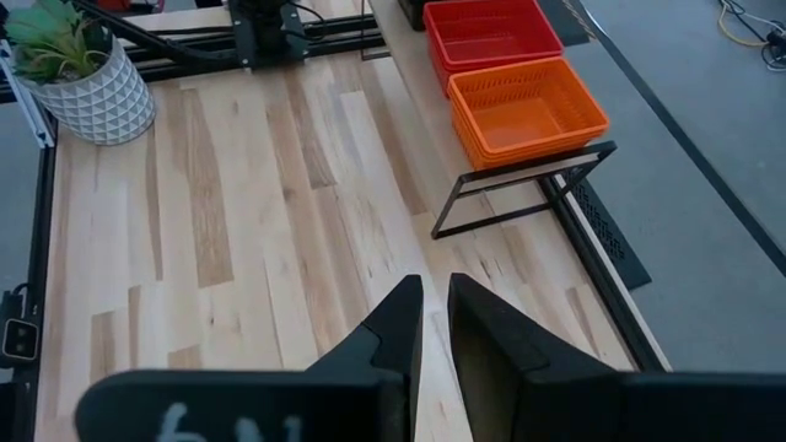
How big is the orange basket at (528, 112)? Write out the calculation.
Real span: about 15.9 cm
Edge pixels: (453, 124), (592, 97)
Span in pixels = sqrt((592 - 453)^2 + (124 - 97)^2) = 142 px
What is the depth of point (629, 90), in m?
2.051
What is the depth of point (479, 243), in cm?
59.7
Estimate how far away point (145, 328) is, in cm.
50.1
